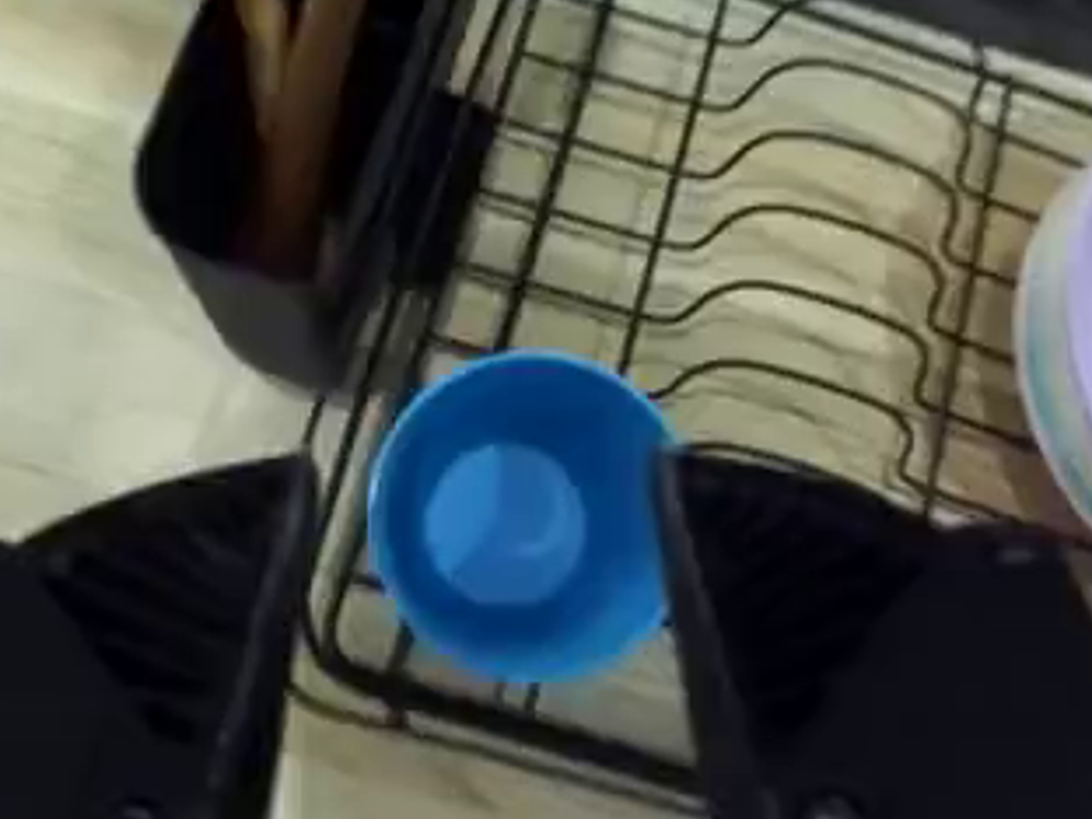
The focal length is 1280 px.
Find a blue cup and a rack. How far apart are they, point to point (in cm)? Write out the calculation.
Blue cup: pixel (509, 505), depth ≈ 40.1 cm
Rack: pixel (775, 166), depth ≈ 46.1 cm
Difference in the image plane ≈ 15.2 cm
Depth difference = 46.1 - 40.1 = 6.0 cm
Straight-line distance = √(difference in the image plane² + depth difference²) = √(15.2² + 6.0²) = 16.3 cm
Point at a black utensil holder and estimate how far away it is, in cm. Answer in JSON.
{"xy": [285, 320], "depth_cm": 31.8}
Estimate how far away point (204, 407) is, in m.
0.413
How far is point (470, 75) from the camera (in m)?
0.452
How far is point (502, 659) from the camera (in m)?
0.341
